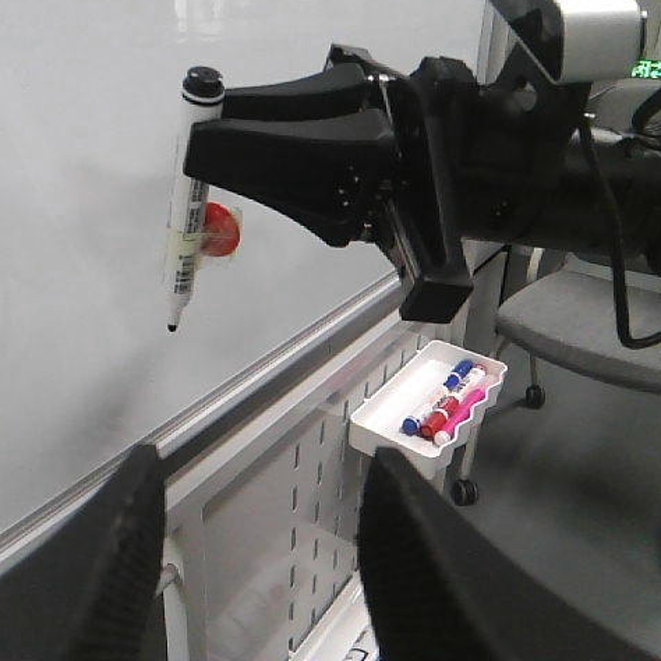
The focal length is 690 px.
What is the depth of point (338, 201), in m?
0.264
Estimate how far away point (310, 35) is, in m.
0.414
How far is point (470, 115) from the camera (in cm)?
25.5
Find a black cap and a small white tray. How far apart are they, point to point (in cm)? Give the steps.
Black cap: at (202, 82), depth ≈ 23.8 cm
Small white tray: at (375, 423), depth ≈ 63.2 cm
Difference in the image plane ≈ 22.5 cm
Depth difference = 63.2 − 23.8 = 39.4 cm
Distance = √(difference in the image plane² + depth difference²) = √(22.5² + 39.4²) = 45.4 cm
